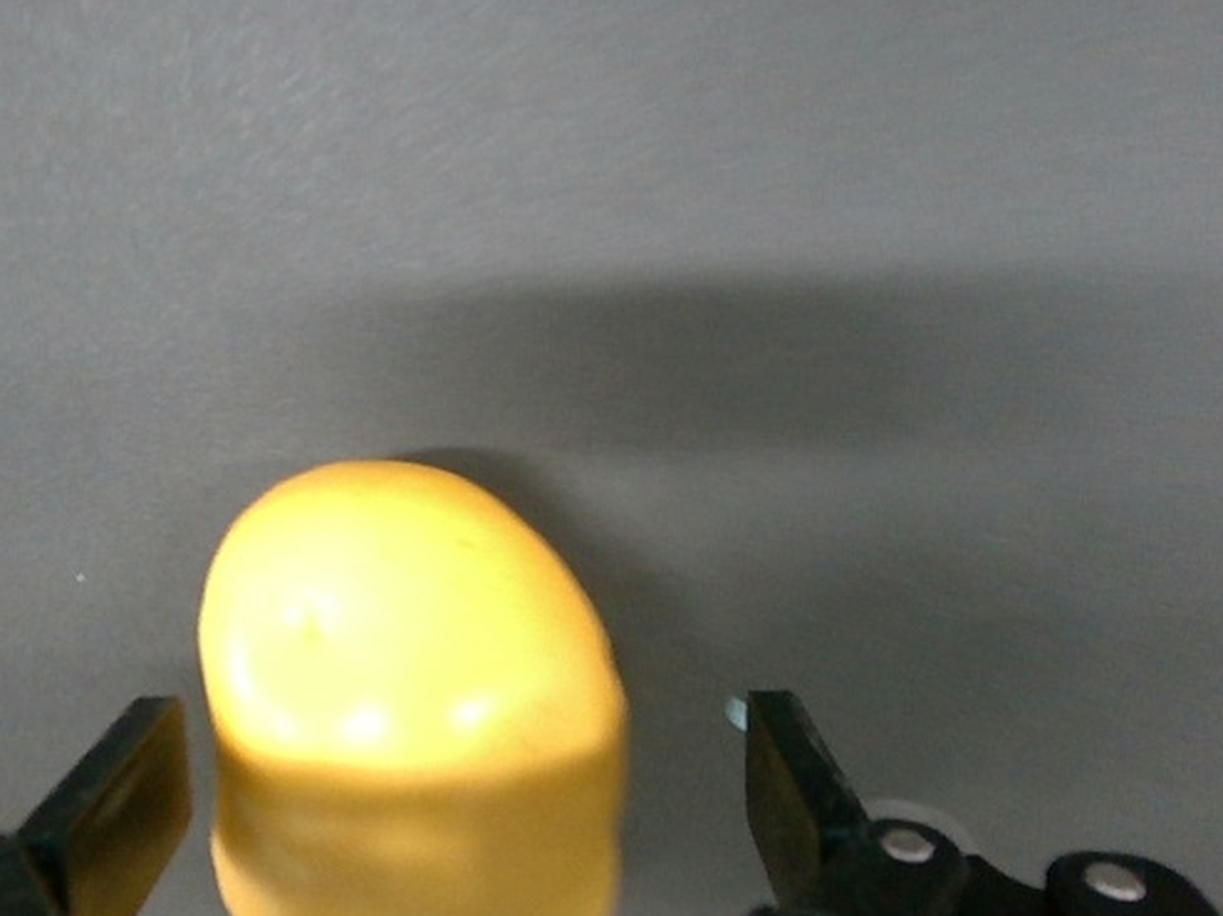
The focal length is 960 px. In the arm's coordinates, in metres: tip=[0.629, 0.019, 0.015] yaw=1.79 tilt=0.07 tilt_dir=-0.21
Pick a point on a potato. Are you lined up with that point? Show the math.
Potato: pixel (412, 709)
Going straight down, the gripper lands at: (469, 757)
Offset right in the picture ≈ -0.004 m
Offset up in the picture ≈ 0.025 m
Picture right, in the arm's axes = (cos(yaw), sin(yaw)) = (cos(1.79), sin(1.79)) = (-0.217, 0.976)
Picture up, in the arm's axes = (-sin(yaw), cos(yaw)) = (-0.976, -0.217)
Move = offset right * picture right + offset up * picture up = -0.004 * (-0.217, 0.976) + 0.025 * (-0.976, -0.217) = (-0.024, -0.009) m
New position = tip + move = (0.629, 0.019) + (-0.024, -0.009) = (0.605, 0.010) m
Distance to move = sqrt((-0.024)^2 + (-0.009)^2) = 0.026 m
Lined up (within 0.02 m)? 0.026 >= 0.02, so no
